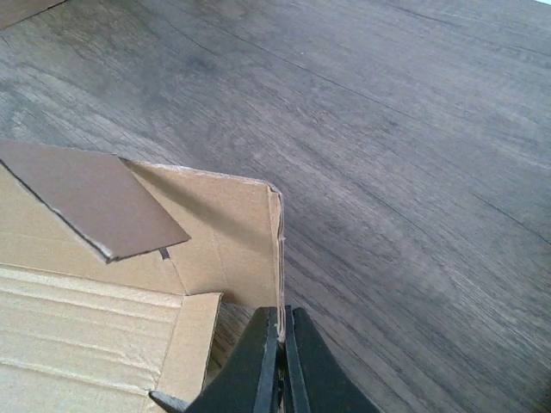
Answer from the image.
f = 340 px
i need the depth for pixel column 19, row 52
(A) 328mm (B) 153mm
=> (A)
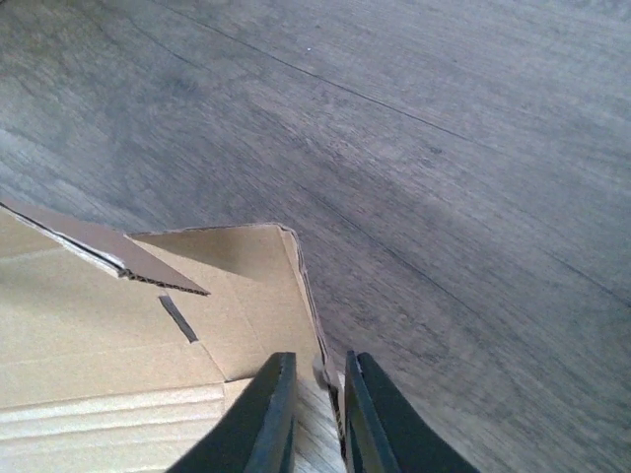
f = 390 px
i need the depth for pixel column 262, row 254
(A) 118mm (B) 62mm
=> (A)
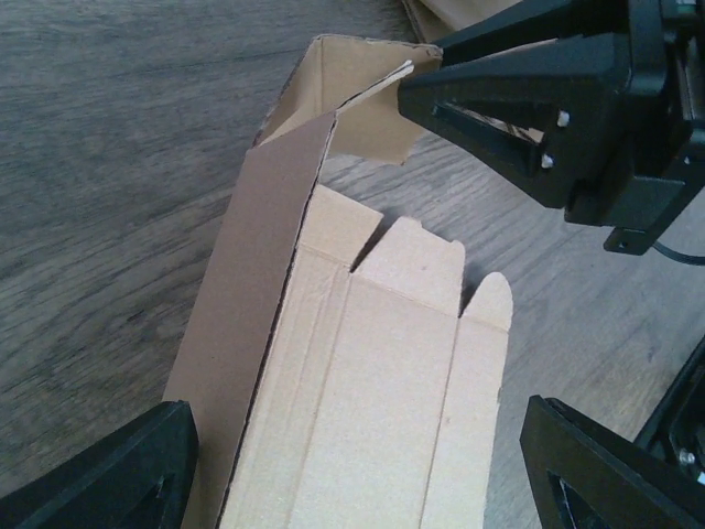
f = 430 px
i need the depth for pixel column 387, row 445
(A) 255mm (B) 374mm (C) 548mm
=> (A)
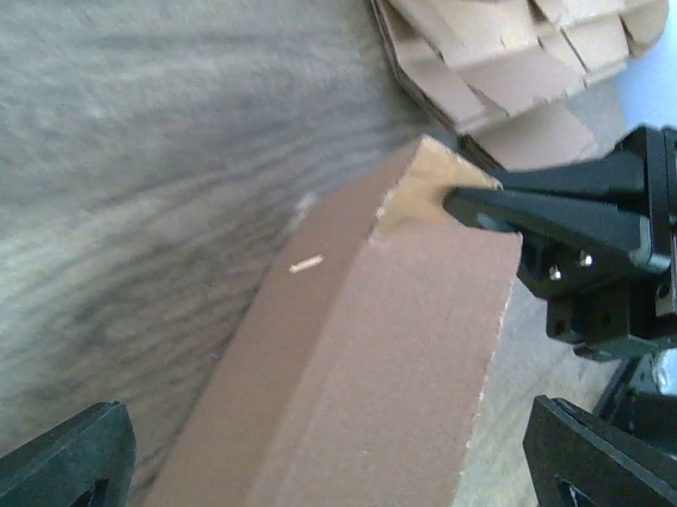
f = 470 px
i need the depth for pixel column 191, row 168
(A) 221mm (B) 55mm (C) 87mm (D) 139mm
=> (A)
